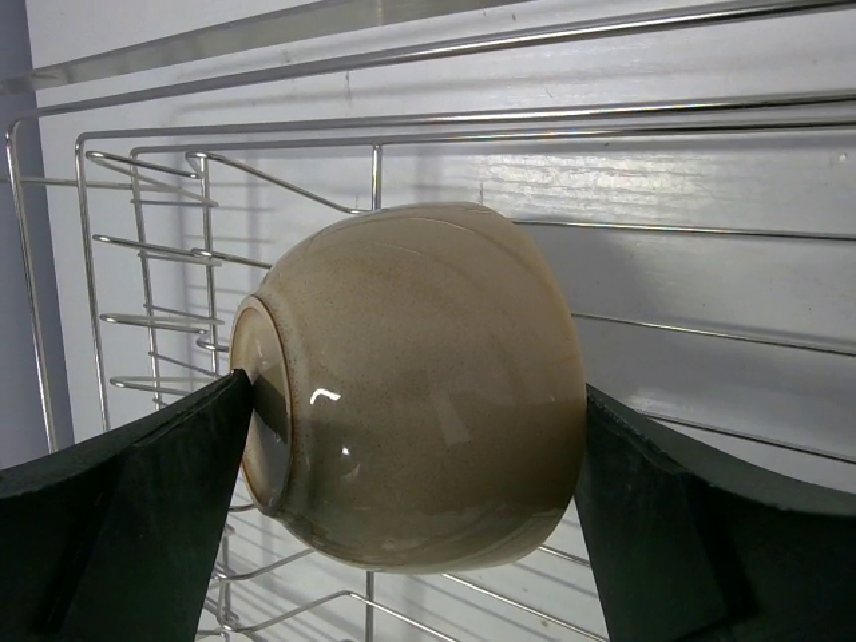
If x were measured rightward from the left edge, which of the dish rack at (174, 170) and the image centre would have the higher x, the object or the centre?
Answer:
the centre
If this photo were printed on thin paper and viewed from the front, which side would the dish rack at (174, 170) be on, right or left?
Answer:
left
